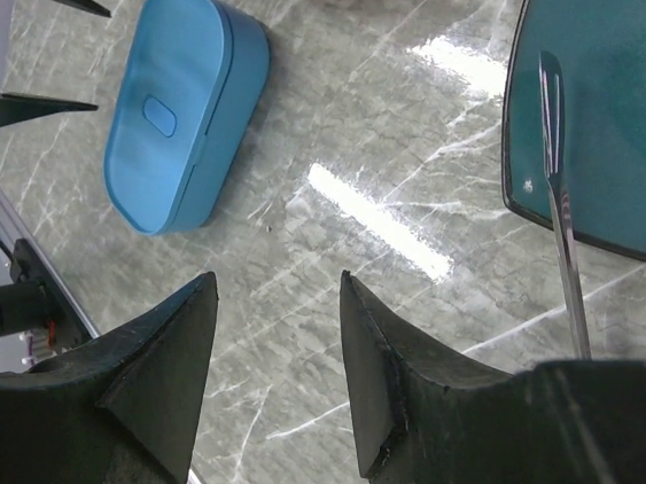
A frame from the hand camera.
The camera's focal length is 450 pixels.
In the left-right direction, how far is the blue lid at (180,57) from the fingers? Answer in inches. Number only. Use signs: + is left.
3.0

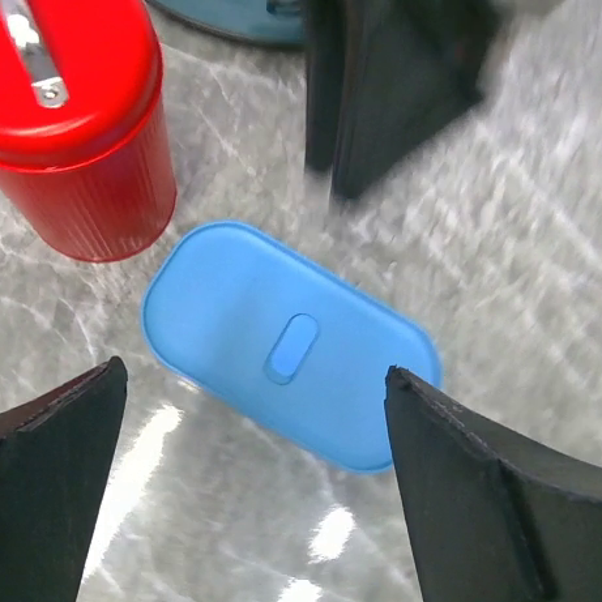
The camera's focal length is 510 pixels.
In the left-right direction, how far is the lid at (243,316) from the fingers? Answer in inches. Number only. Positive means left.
0.6

